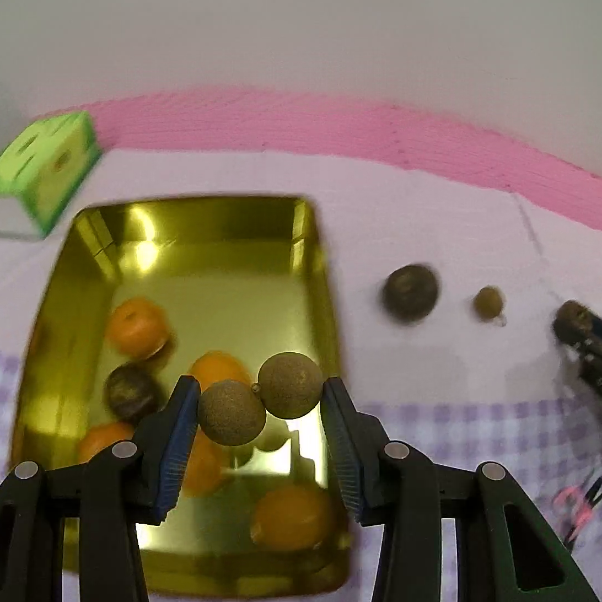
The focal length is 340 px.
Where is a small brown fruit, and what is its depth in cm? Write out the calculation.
Location: (231, 409)
Edges: (209, 386), (250, 441)
Apparent span = sqrt((250 - 209)^2 + (441 - 386)^2) = 69 px
Actual span: about 2.3 cm
Depth = focal length * actual span / apparent span = 340 * 2.3 / 69 = 11.3 cm
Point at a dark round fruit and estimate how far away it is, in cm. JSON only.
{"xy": [412, 288], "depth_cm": 22.1}
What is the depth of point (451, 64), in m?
0.316
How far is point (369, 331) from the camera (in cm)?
23.1
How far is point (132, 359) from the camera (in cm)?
22.1
